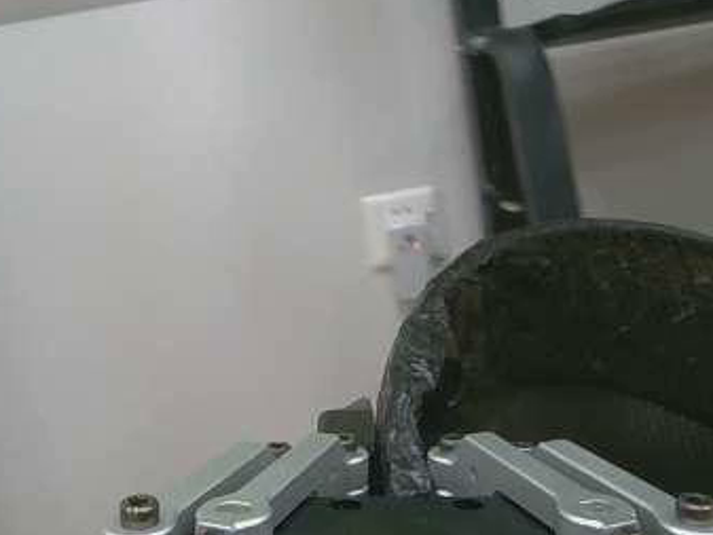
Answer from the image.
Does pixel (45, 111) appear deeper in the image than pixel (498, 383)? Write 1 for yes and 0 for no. 1
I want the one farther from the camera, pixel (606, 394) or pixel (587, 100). pixel (587, 100)
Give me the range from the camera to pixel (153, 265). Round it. approx. 95 centimeters
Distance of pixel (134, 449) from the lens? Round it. approx. 99 centimeters
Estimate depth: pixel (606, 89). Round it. approx. 96 centimeters
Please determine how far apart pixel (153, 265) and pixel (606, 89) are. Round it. approx. 56 centimeters
